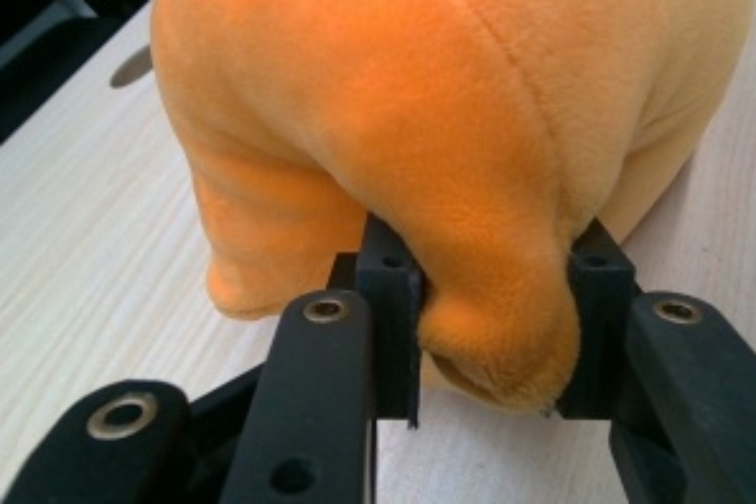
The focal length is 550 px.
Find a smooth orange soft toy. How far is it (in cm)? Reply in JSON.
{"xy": [446, 57], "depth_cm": 6.8}
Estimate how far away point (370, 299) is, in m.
0.076
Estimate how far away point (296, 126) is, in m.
0.079
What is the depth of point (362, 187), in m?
0.076
